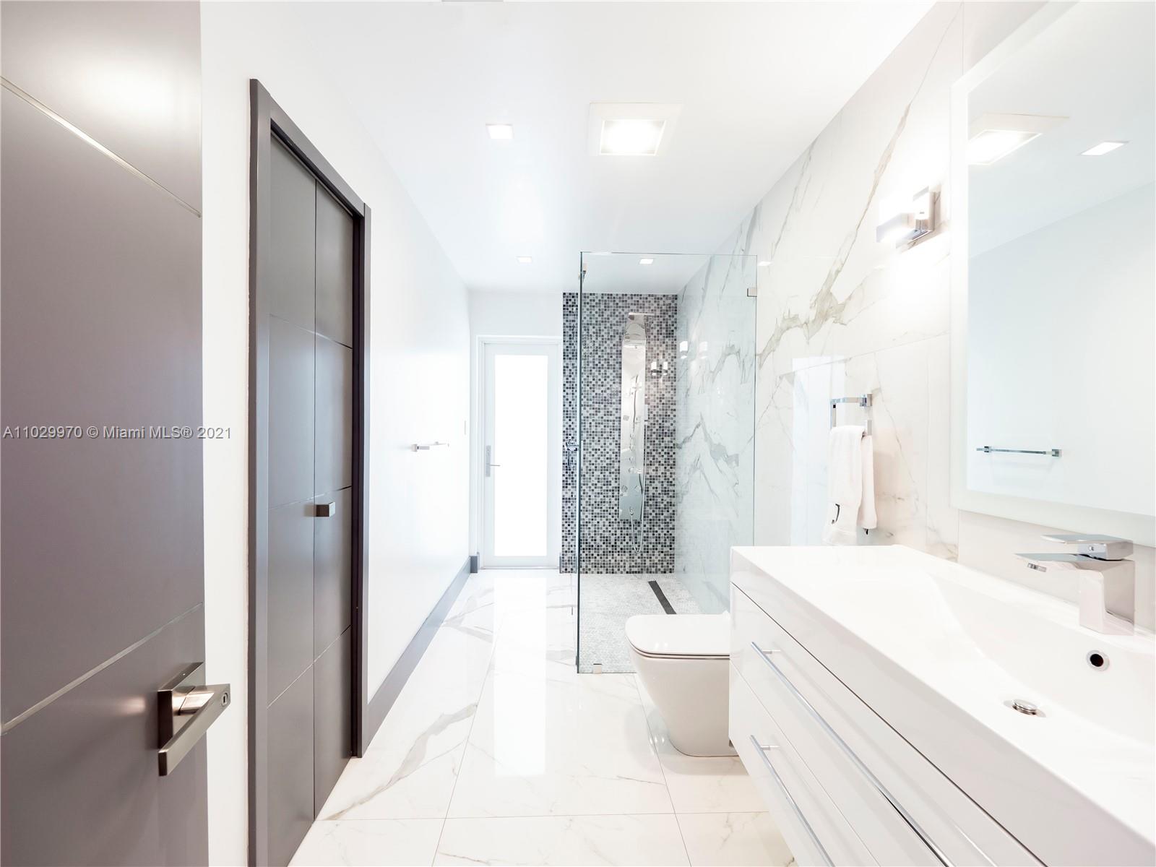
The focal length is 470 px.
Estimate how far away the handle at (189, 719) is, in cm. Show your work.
Endpoints: (230, 686), (158, 771)
Physical span ≈ 12.7 cm
Apparent span = √((230 − 158)² + (771 − 686)²) = 111 px
Distance = focal length × physical span / apparent span = 470 × 12.7 / 111 = 53.8 cm
